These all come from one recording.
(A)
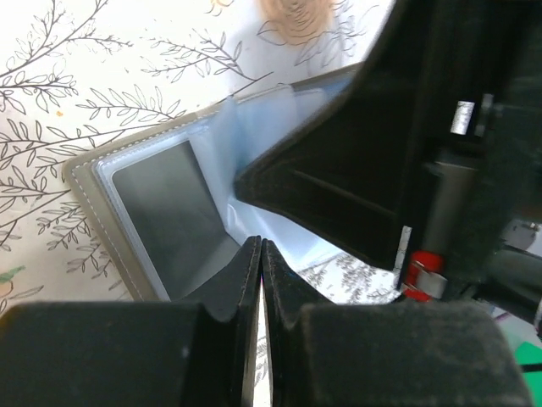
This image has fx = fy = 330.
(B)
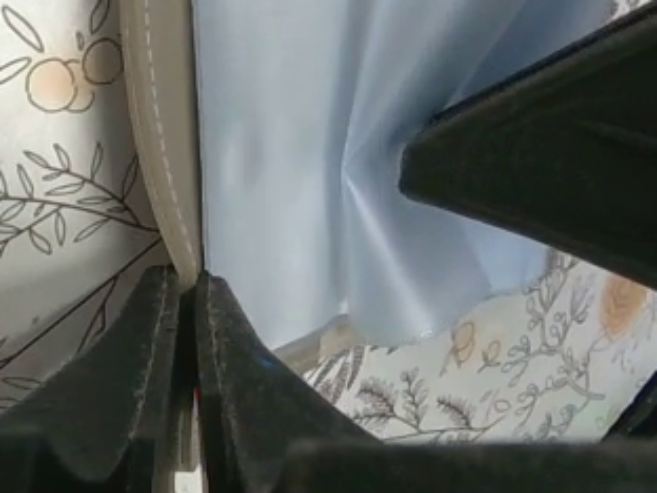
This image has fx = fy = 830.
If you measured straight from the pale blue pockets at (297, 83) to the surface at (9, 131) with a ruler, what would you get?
Roughly 2.4 in.
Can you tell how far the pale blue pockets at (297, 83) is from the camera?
6.5 in from the camera.
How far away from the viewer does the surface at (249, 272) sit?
Estimated at 6.6 in.
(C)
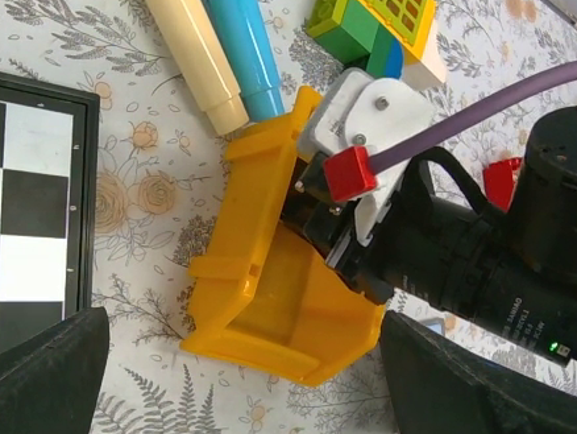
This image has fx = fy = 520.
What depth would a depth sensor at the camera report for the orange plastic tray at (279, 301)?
It's 16.0 in away.
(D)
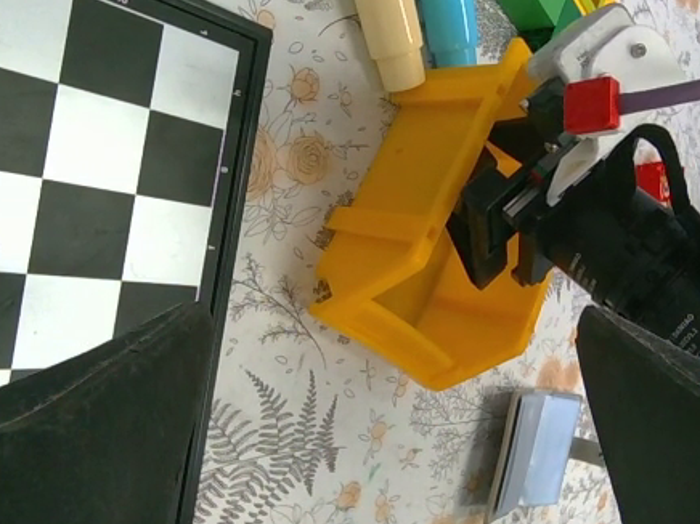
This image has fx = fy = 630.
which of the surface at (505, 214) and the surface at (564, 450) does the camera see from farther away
Farther: the surface at (564, 450)
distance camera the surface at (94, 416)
3.8 in or so.
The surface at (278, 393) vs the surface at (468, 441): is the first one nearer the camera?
yes
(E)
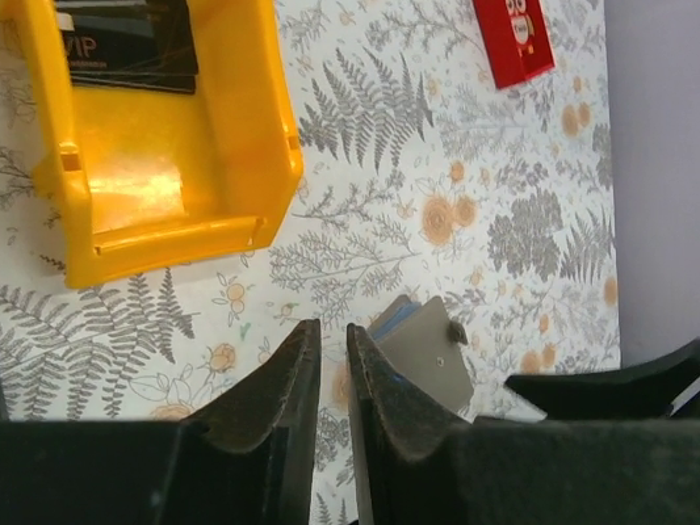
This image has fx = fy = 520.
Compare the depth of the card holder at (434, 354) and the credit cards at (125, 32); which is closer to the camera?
Closer: the credit cards
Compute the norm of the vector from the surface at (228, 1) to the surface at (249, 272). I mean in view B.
They're about 2.1 in apart.
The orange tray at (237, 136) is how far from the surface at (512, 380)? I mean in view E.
Around 9.5 in, point to point.
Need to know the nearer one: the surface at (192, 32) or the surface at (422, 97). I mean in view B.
The surface at (192, 32) is the nearer one.
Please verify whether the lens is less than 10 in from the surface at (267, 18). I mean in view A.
yes
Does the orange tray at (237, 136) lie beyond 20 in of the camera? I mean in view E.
no
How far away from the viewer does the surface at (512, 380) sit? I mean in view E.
It's about 13.9 in away.
